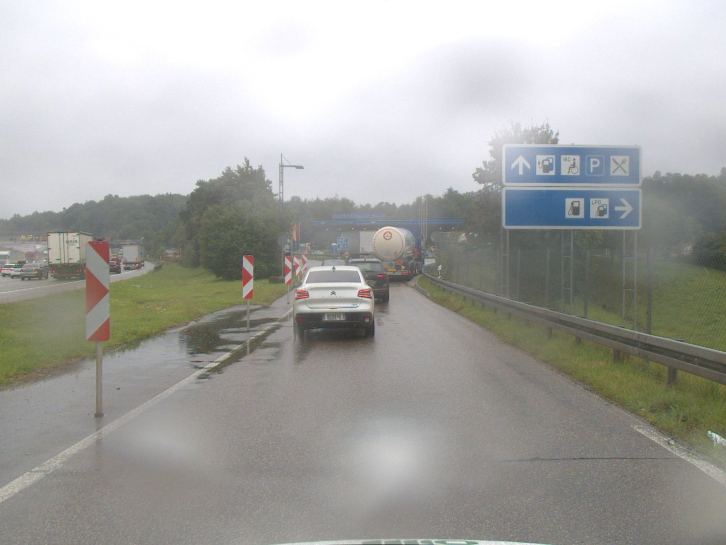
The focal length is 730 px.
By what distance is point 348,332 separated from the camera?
48.9 ft

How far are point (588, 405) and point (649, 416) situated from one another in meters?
0.73

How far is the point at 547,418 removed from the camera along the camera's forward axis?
24.4 ft

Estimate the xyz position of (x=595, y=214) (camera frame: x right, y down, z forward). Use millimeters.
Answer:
(7462, -1794, 23369)

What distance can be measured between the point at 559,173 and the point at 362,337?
37.0ft

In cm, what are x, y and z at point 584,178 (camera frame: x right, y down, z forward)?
(709, -286, 2333)

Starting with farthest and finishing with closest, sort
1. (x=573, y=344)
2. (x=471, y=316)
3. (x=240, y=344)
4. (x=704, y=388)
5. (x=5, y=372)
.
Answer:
(x=471, y=316)
(x=240, y=344)
(x=573, y=344)
(x=5, y=372)
(x=704, y=388)

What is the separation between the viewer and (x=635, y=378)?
970 cm

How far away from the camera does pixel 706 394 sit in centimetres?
845

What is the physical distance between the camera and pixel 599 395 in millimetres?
8729

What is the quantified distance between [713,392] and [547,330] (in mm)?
7132

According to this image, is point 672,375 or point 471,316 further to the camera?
point 471,316

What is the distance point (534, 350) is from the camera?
1334cm

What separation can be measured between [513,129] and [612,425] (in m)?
37.7

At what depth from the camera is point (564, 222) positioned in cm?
2334

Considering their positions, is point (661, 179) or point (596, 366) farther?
point (661, 179)

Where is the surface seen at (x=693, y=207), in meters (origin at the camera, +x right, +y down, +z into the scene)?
(10.37, -1.94, 22.71)

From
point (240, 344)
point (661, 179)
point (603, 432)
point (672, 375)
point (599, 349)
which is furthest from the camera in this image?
point (661, 179)

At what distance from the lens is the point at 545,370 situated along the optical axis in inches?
421

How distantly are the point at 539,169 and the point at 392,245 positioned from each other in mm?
22302

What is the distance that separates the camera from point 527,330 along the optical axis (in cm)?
1570

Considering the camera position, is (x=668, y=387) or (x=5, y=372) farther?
(x=5, y=372)

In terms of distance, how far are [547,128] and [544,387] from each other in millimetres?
36781
